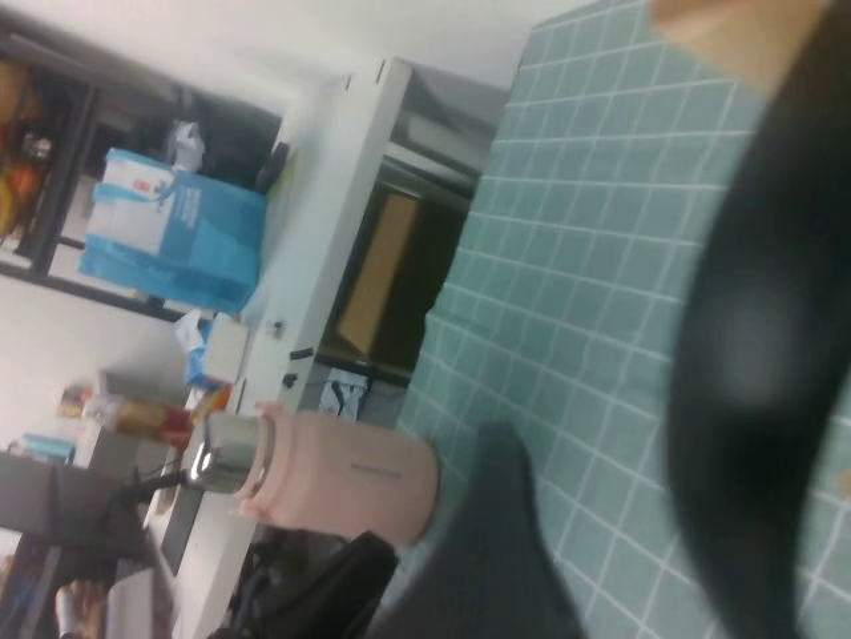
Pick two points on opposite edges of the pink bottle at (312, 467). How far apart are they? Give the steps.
True size ≈ 10.8 cm
Edge pixels: (302, 528), (322, 414)
Apparent size = √((322 - 302)² + (528 - 414)²) = 116 px
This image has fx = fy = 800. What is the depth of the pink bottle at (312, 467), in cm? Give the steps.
Distance = focal length · true size / apparent size = 800 · 10.8 / 116 = 74.5 cm
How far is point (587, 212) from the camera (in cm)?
72.4
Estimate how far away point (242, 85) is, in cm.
186.6
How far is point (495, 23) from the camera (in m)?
1.010
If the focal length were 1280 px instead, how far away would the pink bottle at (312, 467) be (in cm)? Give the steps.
Distance = focal length · true size / apparent size = 1280 · 10.8 / 116 = 119.2 cm
